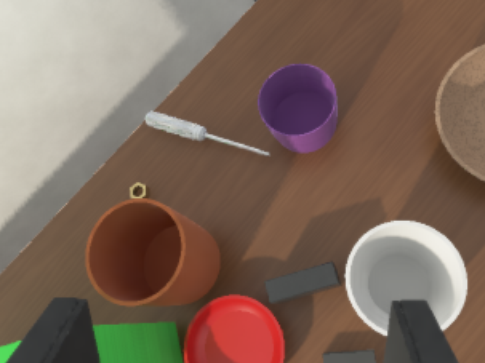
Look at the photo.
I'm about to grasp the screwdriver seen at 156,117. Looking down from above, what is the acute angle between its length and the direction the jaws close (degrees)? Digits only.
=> 21
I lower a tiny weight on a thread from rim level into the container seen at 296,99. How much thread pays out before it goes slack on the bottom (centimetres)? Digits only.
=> 4.7
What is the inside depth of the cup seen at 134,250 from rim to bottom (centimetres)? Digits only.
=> 8.7
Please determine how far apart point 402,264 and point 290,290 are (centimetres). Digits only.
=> 9.7
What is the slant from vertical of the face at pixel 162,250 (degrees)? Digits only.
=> 90
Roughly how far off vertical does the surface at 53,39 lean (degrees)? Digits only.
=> 0
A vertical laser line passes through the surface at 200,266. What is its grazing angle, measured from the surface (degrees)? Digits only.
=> 1
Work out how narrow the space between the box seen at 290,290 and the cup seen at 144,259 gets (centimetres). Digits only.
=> 4.9
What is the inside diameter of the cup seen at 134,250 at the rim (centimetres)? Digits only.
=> 7.3
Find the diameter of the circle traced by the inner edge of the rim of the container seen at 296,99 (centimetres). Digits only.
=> 6.5
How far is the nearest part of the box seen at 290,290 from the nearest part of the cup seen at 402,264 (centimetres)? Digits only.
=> 1.4
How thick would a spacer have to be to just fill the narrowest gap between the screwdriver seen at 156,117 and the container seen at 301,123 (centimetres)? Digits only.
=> 1.3
